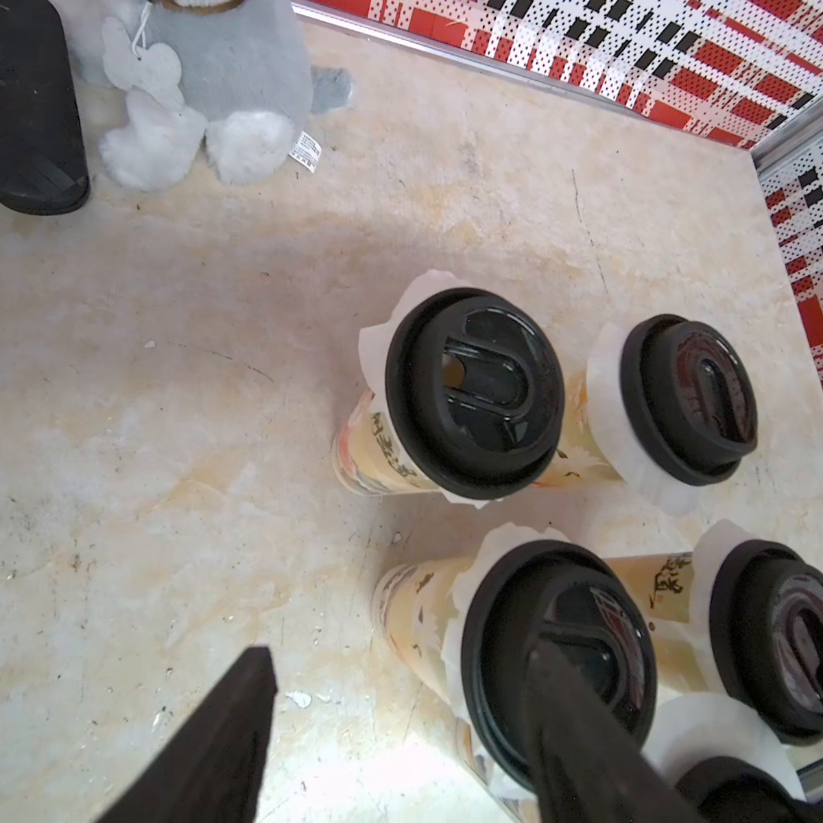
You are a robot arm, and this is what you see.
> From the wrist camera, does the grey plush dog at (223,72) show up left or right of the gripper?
left
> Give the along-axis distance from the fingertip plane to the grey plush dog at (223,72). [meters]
0.289 m
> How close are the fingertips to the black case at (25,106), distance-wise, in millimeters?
392 mm
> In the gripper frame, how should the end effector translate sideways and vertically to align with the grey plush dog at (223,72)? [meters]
left: 0.110 m and up: 0.133 m
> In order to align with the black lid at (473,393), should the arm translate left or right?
right
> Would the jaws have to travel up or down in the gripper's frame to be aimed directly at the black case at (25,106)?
up
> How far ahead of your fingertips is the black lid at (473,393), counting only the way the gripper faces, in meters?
0.114 m
